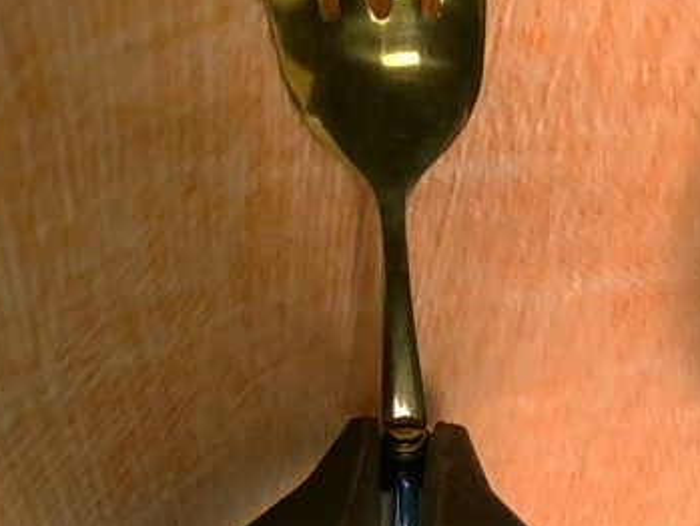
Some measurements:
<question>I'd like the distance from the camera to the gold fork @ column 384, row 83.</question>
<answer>96 mm</answer>
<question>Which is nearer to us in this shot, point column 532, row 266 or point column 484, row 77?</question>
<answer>point column 484, row 77</answer>
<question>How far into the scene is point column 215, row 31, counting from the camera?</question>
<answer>90 mm</answer>
